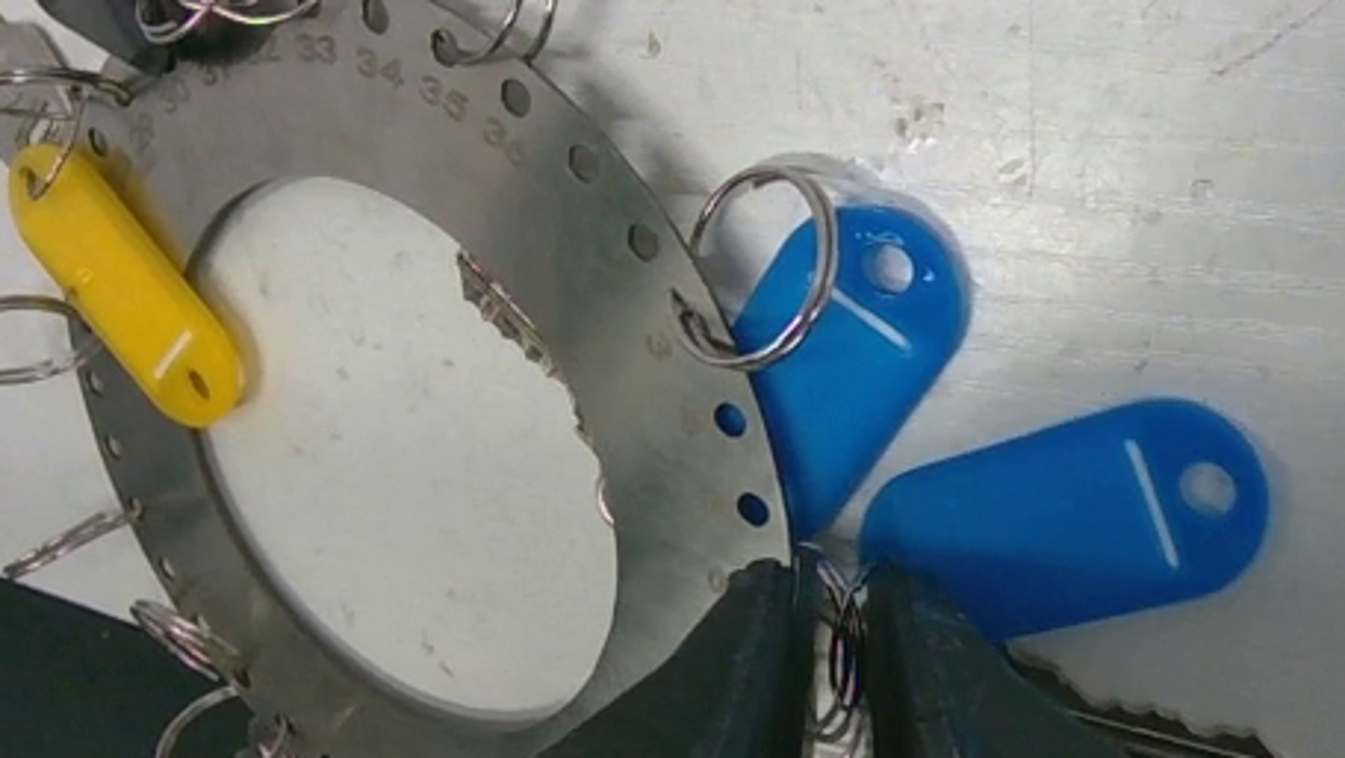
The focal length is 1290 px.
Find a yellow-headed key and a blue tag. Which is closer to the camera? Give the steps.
Yellow-headed key: pixel (87, 237), depth ≈ 18.8 cm
Blue tag: pixel (1095, 517), depth ≈ 13.8 cm
Compare the depths: 13.8 < 18.8
Closer: blue tag
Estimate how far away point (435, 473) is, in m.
0.19
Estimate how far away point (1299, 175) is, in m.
0.12
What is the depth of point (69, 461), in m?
0.23
